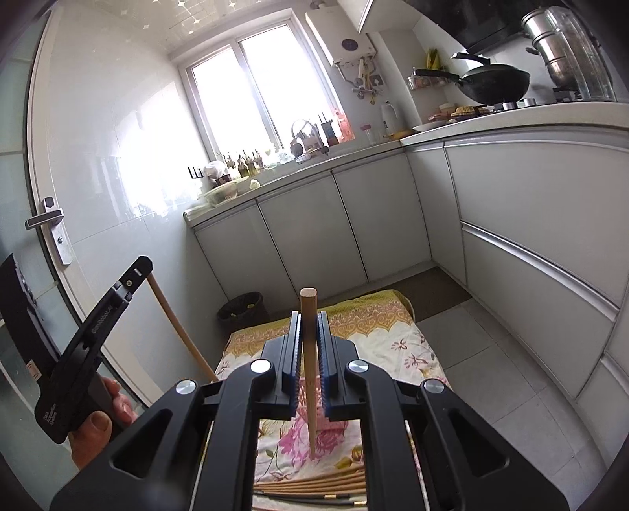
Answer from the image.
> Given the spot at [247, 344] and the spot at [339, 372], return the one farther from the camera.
the spot at [247, 344]
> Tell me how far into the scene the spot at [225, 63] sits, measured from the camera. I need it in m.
1.467 meters
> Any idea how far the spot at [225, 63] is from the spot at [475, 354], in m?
2.556 meters
